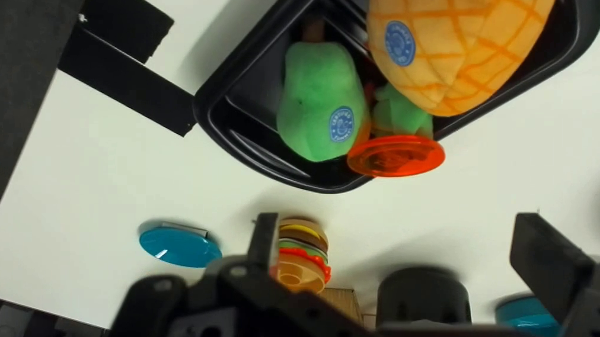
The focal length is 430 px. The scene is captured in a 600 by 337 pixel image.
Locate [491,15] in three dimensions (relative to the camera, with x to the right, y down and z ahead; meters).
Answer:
(0.082, -0.066, 0.186)

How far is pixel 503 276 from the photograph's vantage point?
1.793 ft

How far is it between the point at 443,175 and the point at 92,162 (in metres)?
0.330

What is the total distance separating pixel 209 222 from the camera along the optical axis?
19.44 inches

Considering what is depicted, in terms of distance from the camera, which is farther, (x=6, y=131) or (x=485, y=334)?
(x=6, y=131)

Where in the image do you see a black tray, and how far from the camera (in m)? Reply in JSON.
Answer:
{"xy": [259, 161], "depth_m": 0.365}

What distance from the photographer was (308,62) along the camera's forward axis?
26.6 centimetres

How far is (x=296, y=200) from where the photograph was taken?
1.461 feet

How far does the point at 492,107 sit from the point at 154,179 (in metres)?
0.313

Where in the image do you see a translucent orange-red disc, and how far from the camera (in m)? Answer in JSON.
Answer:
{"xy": [395, 156], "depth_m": 0.300}

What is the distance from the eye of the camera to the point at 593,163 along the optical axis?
36.6 centimetres

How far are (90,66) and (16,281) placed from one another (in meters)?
0.519

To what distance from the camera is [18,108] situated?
145.3cm

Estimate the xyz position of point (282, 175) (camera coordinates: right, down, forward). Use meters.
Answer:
(-0.015, 0.006, 0.375)

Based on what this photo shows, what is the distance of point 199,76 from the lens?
326 mm

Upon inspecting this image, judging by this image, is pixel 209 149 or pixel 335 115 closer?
pixel 335 115

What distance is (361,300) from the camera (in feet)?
2.107

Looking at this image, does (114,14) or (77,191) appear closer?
(114,14)

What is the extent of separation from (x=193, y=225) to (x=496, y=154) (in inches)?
12.92

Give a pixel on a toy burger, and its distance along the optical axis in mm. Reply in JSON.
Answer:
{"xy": [302, 254], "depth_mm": 457}

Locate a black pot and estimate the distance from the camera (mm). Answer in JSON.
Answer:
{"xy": [422, 295], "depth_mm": 509}

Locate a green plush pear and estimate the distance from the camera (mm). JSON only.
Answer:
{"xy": [322, 99], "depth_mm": 270}

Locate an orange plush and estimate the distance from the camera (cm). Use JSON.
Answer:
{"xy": [461, 35], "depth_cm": 19.0}
